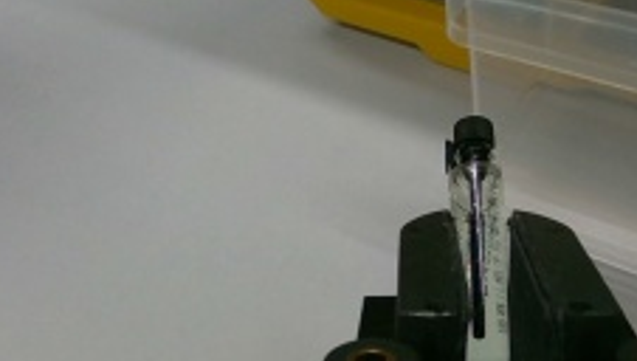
Prompt: depth from camera for the black cap @ 474,133
[centimetres] Answer in JSON.
Response: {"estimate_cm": 9.7}

Prompt: how about point 170,125, is it farther than 60 centimetres from the camera
Answer in JSON.
Response: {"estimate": false}

Prompt: Give me the range from the camera to point 627,74. [centimetres] Answer in JSON.
Response: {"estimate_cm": 13.7}

Prompt: Which one's nearer, point 40,303 or point 232,131? Answer in JSON.
Response: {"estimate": "point 40,303"}

Prompt: From the camera's viewpoint, is point 7,71 closer in than point 9,322? Answer in JSON.
Response: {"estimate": false}

Prompt: Can you tell how far point 463,38 is from the camera? [centimetres] Answer in JSON.
Response: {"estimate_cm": 16.2}

